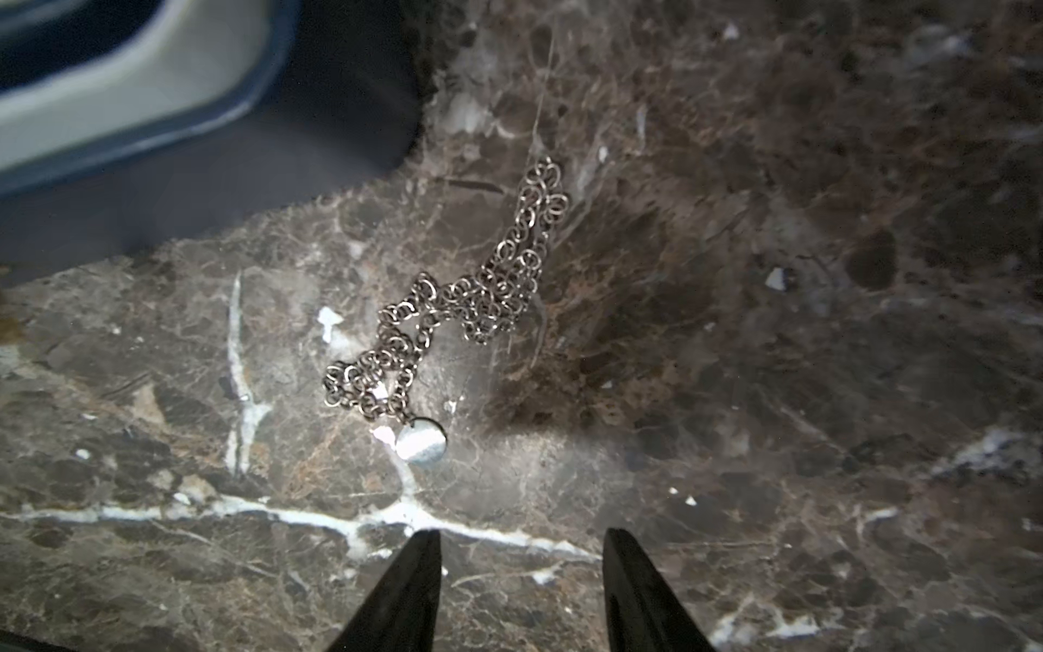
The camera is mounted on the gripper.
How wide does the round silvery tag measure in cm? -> 1.8
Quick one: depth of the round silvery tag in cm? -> 13.3
